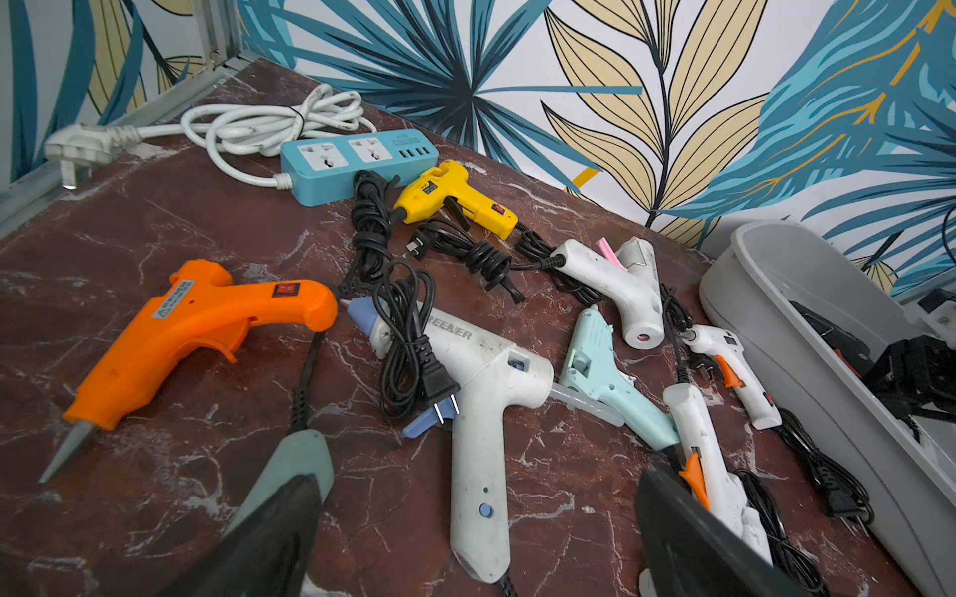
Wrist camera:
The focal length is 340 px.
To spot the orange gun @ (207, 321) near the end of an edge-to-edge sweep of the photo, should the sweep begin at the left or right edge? right
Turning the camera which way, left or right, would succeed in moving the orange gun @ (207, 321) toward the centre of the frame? left
